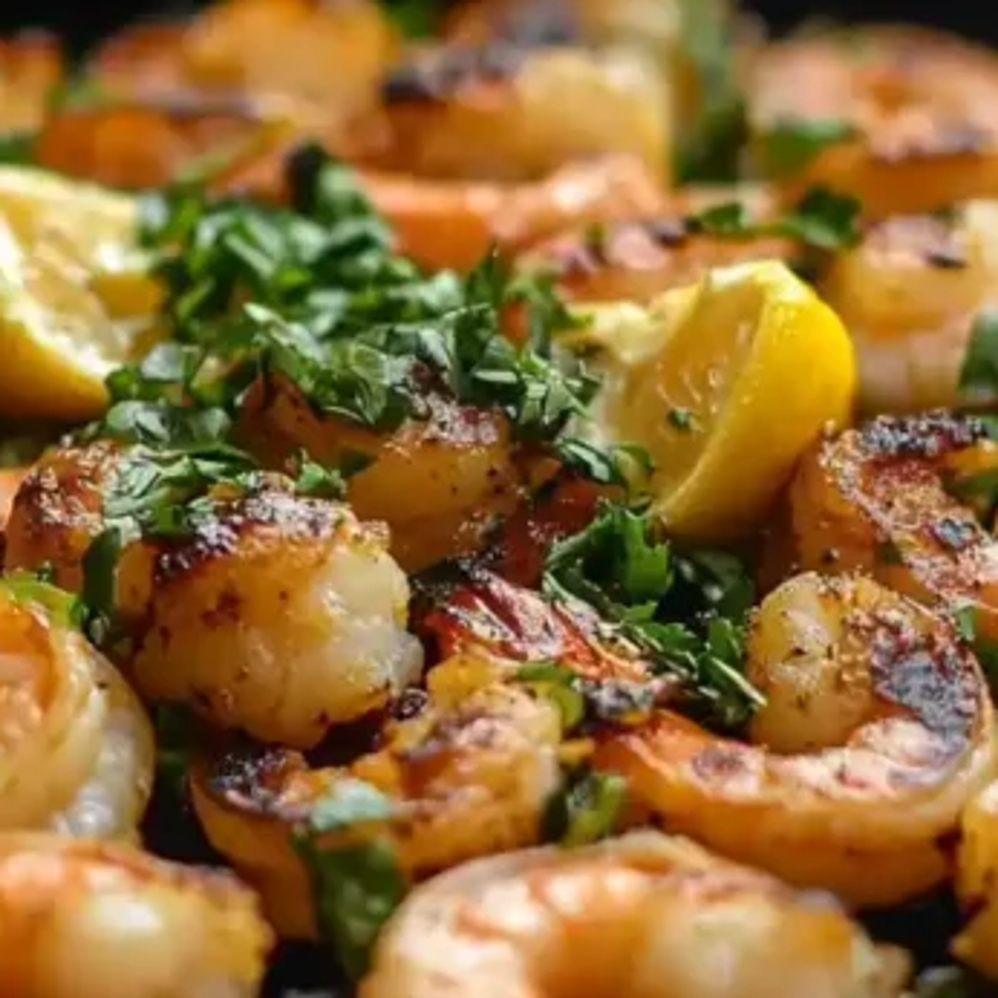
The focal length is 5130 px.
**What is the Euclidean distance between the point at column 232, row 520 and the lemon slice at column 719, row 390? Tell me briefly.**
Approximately 67 millimeters.

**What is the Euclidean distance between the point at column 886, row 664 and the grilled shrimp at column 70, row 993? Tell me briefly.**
Approximately 100 millimeters.

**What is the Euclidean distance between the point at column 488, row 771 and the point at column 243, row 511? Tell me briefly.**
Approximately 46 millimeters.

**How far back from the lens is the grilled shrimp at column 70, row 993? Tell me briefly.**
About 518 millimeters.

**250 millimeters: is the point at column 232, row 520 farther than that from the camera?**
yes

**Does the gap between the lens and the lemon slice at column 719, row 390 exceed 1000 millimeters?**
no

